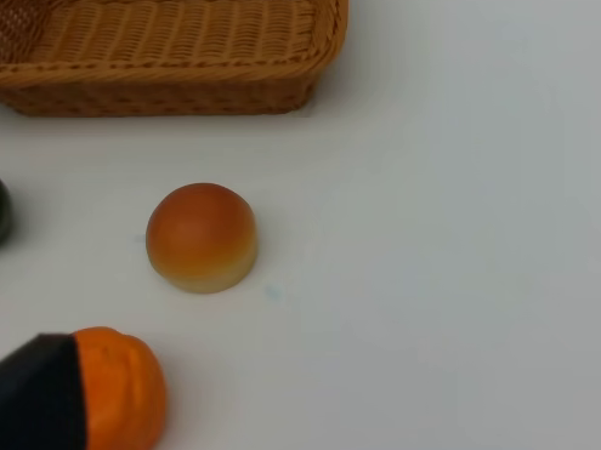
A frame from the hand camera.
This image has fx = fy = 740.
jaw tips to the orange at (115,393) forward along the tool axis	18cm
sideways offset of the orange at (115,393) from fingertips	left 10cm
